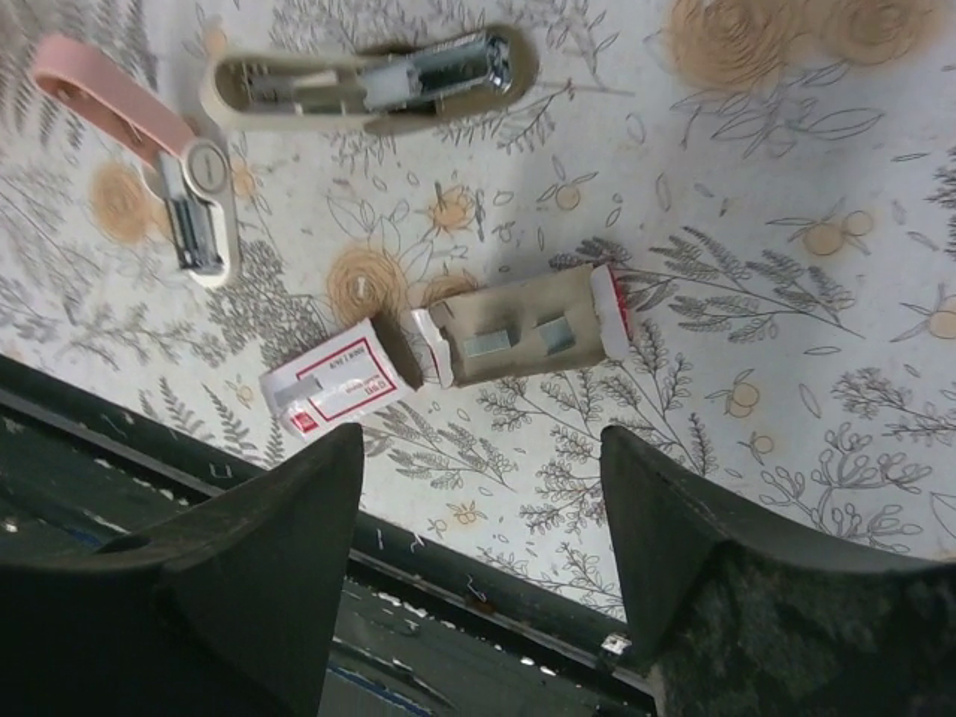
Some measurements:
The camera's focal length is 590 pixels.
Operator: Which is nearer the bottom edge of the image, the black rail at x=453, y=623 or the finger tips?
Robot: The black rail at x=453, y=623 is nearer the bottom of the image than the finger tips.
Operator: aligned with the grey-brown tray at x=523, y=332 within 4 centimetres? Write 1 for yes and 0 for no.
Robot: 0
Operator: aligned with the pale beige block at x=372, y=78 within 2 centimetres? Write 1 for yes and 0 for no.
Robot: 0
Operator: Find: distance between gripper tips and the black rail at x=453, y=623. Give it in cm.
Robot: About 17.7 centimetres.
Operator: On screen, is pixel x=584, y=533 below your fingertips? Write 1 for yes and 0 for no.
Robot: 1.
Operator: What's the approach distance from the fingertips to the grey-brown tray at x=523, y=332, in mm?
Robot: Close to 82 millimetres.
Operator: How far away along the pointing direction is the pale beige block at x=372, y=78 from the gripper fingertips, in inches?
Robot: That'd be 5.4 inches.
